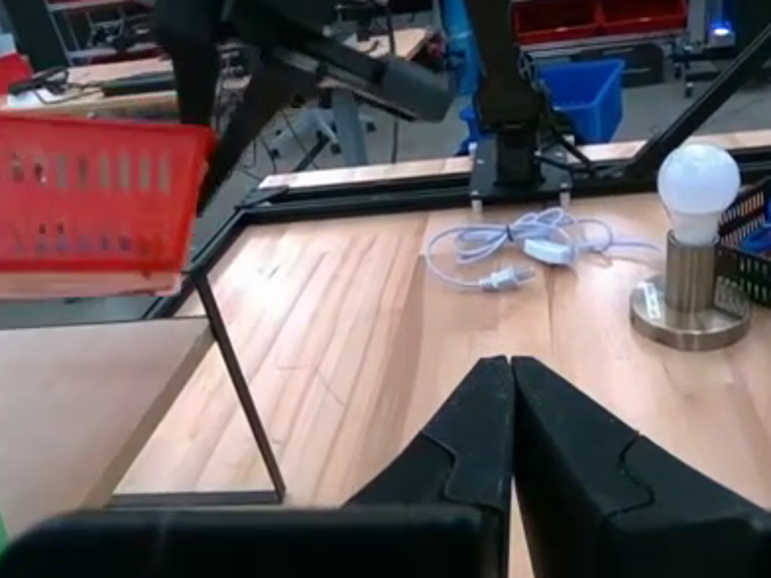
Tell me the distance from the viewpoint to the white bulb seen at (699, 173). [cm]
47.1 centimeters
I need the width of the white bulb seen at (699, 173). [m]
0.054 meters
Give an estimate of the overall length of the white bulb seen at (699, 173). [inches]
3.0 inches
